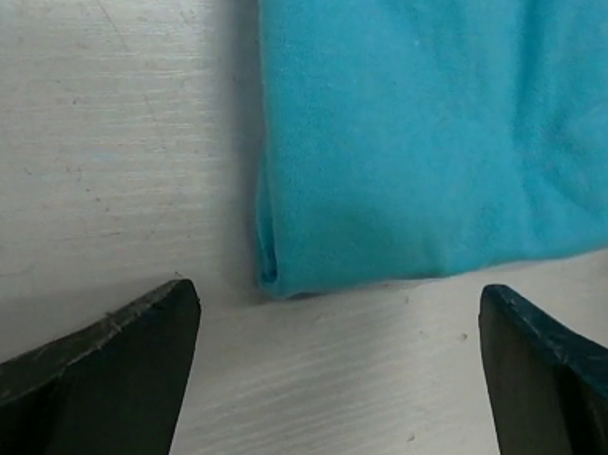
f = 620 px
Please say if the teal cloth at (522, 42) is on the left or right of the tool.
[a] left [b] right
b
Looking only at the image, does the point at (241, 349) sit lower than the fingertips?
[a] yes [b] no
a
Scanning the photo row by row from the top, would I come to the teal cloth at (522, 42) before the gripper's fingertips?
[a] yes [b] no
a
